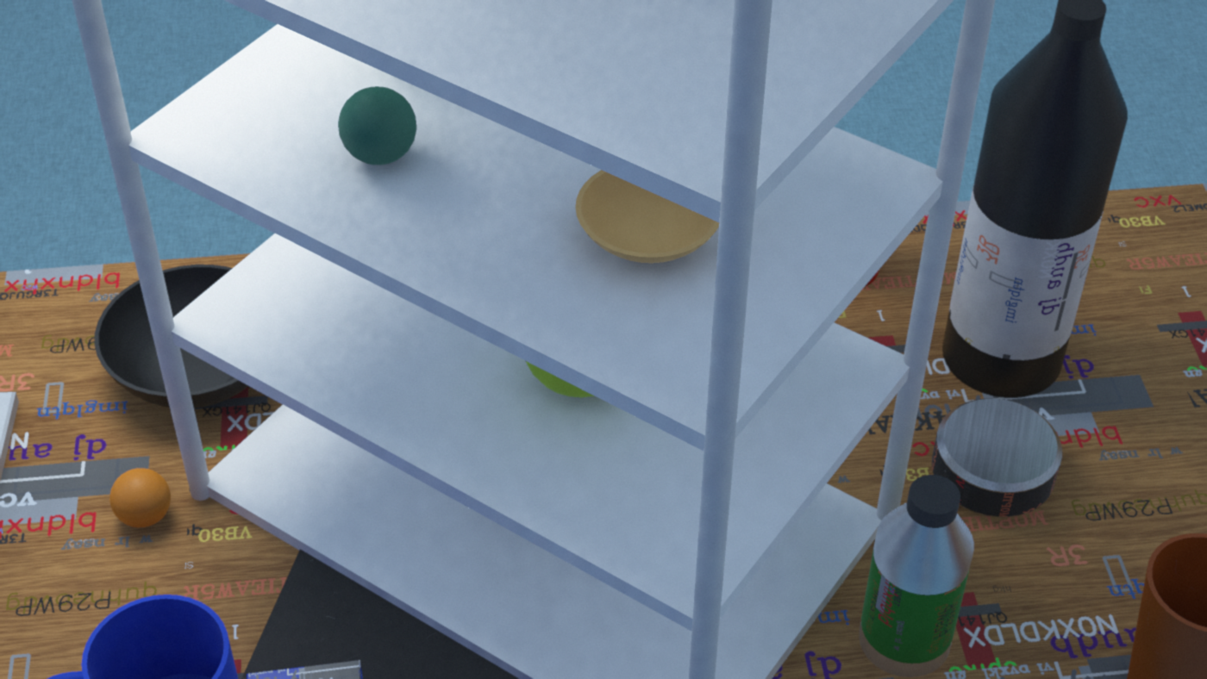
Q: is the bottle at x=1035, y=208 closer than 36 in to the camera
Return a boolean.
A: false
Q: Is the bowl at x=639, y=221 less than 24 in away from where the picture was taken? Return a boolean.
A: false
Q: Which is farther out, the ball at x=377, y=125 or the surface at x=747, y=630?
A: the surface at x=747, y=630
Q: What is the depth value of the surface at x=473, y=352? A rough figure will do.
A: approximately 45 in
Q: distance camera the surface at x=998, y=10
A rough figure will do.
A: approximately 109 in
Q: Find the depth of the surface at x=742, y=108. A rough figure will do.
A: approximately 29 in
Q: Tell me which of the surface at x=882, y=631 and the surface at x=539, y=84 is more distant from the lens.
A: the surface at x=882, y=631
